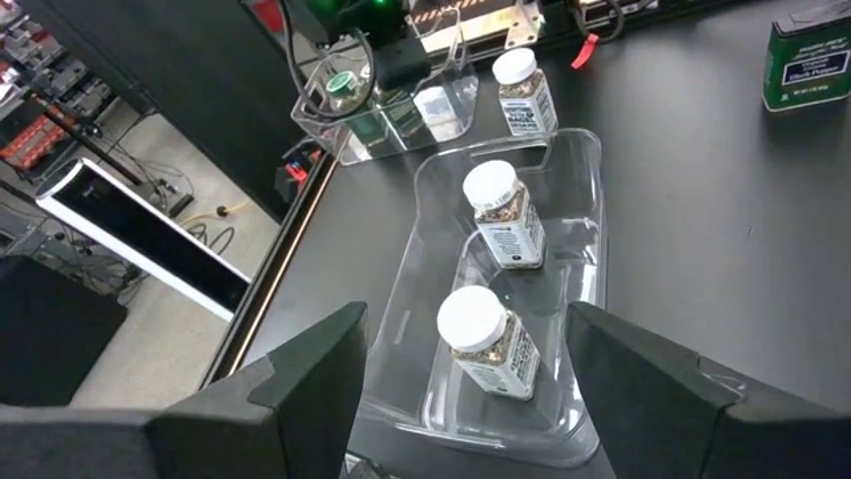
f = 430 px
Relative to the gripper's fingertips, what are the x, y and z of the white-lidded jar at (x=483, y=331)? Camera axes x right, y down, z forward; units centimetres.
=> (2.5, 3.8, 16.9)
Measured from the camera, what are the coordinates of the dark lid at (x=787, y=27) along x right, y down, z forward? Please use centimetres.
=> (29.4, -17.7, 35.0)
